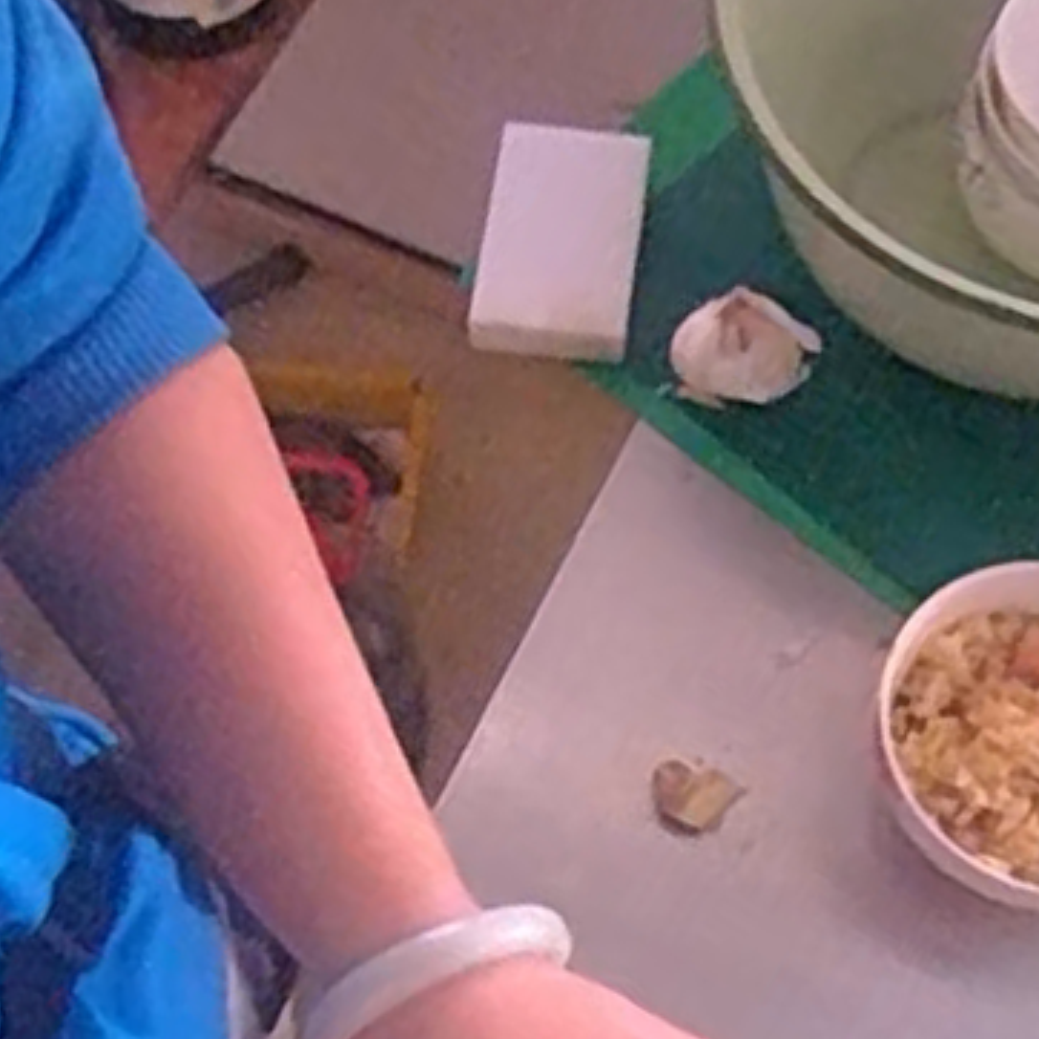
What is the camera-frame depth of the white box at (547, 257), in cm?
65.4
